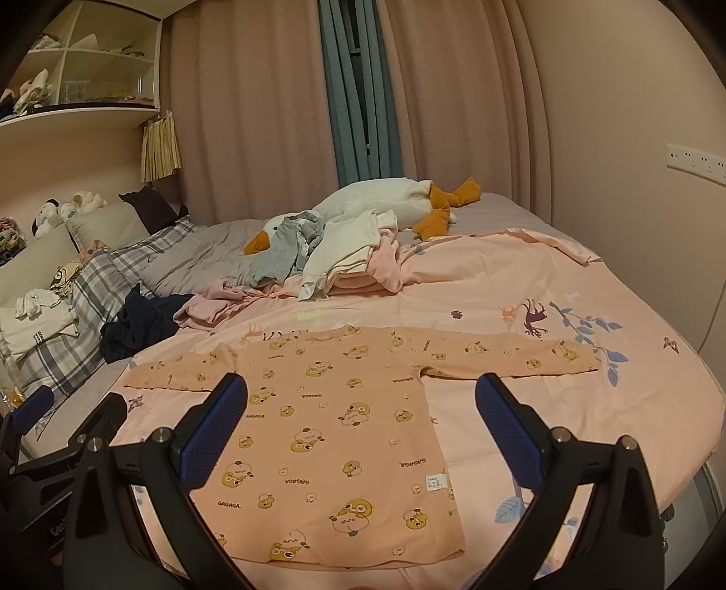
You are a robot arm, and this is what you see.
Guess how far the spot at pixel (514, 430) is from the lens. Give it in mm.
Around 75 mm.
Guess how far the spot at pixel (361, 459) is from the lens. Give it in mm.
Around 308 mm.
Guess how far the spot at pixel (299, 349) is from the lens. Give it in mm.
Around 548 mm.
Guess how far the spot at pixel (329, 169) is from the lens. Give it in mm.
Around 1378 mm.
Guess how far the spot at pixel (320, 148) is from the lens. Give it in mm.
Around 1329 mm.
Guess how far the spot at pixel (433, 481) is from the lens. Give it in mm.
Around 264 mm.
